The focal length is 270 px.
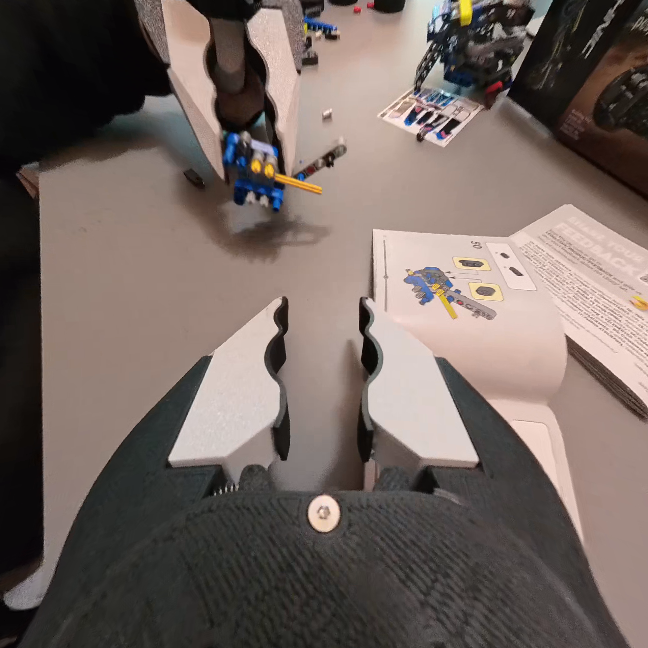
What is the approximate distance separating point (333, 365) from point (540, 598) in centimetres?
13.4

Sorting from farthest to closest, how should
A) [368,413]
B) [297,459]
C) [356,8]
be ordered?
[356,8]
[297,459]
[368,413]

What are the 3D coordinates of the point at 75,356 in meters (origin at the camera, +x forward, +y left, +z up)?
(0.175, 0.160, -0.021)

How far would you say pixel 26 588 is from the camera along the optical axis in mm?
216

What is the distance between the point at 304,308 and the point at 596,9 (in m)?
0.314

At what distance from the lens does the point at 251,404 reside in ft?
0.246

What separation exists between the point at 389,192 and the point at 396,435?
222 mm

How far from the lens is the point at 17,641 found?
21.8cm

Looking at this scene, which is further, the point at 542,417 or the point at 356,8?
the point at 356,8

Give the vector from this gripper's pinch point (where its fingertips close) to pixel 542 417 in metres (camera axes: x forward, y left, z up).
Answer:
(0.001, -0.124, -0.067)

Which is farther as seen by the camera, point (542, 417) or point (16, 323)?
point (16, 323)

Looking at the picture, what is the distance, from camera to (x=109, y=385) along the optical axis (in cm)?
16.7

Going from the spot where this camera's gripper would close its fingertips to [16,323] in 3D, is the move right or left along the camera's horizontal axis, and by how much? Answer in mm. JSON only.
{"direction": "left", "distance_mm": 216}

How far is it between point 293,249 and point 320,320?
0.211ft

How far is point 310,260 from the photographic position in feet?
0.675

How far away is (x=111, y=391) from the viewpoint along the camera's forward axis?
0.166m

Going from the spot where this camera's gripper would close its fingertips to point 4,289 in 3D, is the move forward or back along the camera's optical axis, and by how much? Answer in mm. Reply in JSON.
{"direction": "forward", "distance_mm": 44}

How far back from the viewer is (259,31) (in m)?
0.169

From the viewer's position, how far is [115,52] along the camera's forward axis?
218 millimetres

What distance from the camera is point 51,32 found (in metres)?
0.201

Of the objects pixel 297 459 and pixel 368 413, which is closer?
pixel 368 413

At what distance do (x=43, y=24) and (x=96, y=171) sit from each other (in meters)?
0.094

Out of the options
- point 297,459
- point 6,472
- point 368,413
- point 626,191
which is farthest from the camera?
point 626,191

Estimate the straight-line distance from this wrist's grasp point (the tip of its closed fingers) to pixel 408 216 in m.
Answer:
0.122

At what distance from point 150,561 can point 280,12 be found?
0.268 m

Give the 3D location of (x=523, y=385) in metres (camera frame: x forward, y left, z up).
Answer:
(0.152, -0.112, -0.035)

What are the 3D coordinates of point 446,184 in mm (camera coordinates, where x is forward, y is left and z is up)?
(237, -106, 122)
